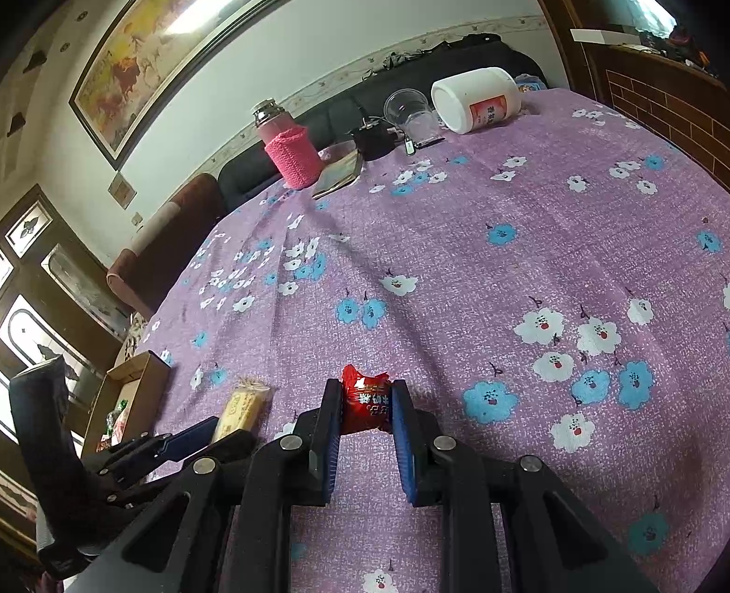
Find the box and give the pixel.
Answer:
(128, 392)

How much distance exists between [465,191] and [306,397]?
22.4 cm

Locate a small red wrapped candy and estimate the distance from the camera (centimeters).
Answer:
[366,401], 10.6 centimeters

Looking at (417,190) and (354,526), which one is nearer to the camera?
(354,526)

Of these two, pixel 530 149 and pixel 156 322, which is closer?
pixel 530 149

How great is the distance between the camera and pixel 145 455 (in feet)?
0.42

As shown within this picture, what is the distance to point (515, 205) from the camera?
0.665 feet

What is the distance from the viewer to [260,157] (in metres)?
1.38

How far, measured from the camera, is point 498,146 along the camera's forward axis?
0.28m

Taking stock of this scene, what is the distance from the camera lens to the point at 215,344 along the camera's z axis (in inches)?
10.61

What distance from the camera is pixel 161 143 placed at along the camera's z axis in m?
1.46

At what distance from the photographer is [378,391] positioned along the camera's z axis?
109mm

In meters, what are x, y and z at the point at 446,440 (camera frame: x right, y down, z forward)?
(0.025, 0.043, 0.076)

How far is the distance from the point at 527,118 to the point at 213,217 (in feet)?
5.90

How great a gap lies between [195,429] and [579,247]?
0.976 ft

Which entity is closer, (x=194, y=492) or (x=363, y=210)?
(x=194, y=492)

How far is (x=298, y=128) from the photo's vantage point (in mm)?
441

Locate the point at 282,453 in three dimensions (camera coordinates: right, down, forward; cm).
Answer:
(-2.3, 4.4, 7.0)

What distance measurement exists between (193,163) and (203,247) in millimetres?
1549
